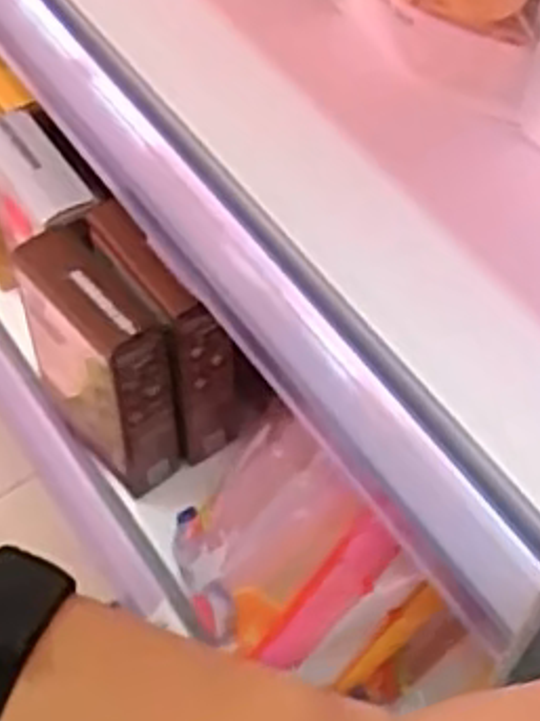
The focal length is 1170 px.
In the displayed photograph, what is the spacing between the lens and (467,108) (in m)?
0.48

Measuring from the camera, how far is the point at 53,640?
0.974ft

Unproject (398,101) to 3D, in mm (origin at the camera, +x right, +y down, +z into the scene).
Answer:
(56, -113, 499)

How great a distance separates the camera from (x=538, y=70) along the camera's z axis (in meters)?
0.44

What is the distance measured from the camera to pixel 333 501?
25.21 inches

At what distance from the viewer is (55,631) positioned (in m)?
0.30

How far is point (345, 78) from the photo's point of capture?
51.3 cm

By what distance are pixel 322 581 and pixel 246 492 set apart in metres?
0.08

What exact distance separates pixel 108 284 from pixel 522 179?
0.29 m

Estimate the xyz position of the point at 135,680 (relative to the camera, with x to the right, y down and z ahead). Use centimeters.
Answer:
(-3.2, 7.6, 29.9)

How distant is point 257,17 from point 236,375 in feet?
0.85

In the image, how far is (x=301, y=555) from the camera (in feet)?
2.13

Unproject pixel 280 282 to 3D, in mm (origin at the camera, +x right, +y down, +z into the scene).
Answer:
(4, -29, 430)

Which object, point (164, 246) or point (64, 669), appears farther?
point (164, 246)

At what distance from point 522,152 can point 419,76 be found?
0.186ft

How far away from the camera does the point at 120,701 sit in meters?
0.29

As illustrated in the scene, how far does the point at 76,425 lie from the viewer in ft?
2.46

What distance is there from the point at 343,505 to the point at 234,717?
34.1cm

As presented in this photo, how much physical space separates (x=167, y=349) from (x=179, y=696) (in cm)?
38.6
